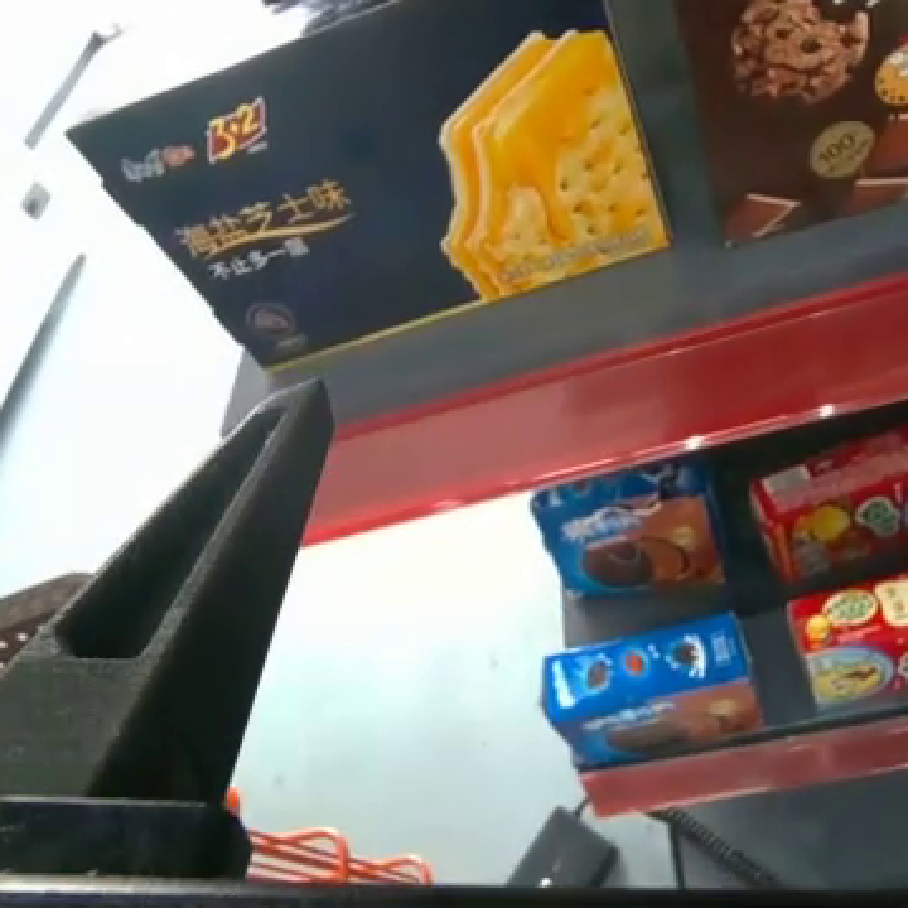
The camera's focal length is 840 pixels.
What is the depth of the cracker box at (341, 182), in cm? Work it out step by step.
Real size ≈ 15.1 cm
Edge pixels: (155, 239), (626, 96)
Size in pixels = √((626 − 155)² + (239 − 96)²) = 492 px
Depth = focal length × real size / size in pixels = 840 × 15.1 / 492 = 25.8 cm
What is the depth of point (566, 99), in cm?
23.1
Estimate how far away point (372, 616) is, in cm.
128.9
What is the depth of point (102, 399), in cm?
177.6
